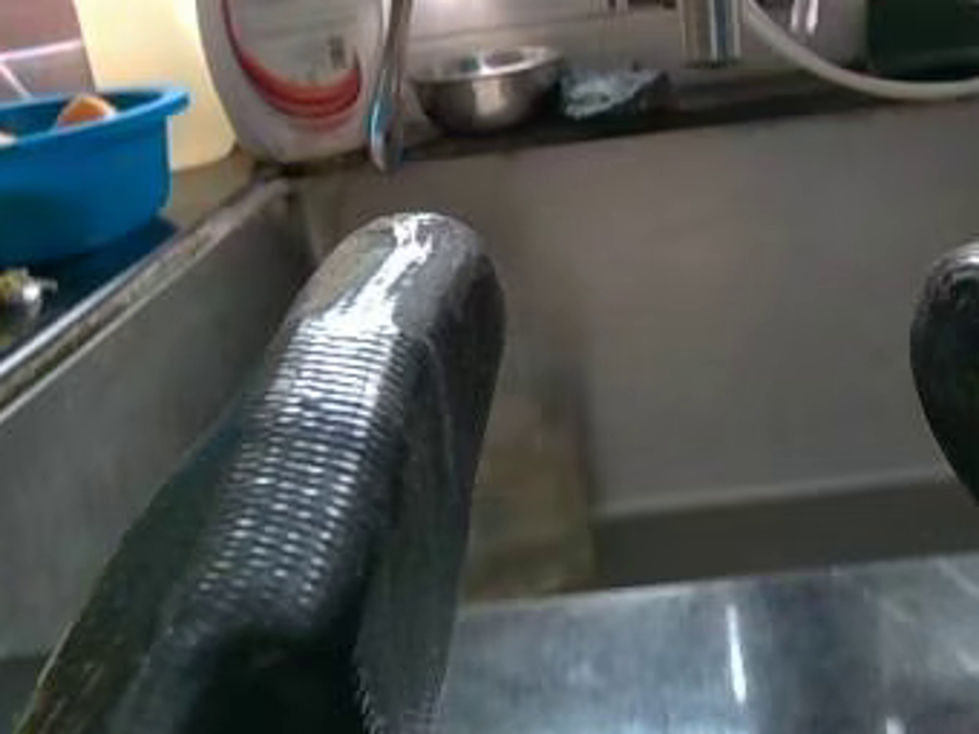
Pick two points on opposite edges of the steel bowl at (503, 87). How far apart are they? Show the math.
Actual size ≈ 7.0 cm
Edge pixels: (424, 108), (559, 74)
Size in the image = √((559 − 424)² + (108 − 74)²) = 139 px
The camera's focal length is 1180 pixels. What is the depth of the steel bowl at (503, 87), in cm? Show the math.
Depth = focal length × actual size ÷ size in the image = 1180 × 7.0 ÷ 139 = 59.4 cm
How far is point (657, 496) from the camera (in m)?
0.631
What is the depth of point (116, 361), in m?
0.407
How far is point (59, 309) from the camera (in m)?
0.406
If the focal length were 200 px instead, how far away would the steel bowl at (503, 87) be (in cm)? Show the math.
Depth = focal length × actual size ÷ size in the image = 200 × 7.0 ÷ 139 = 10.1 cm
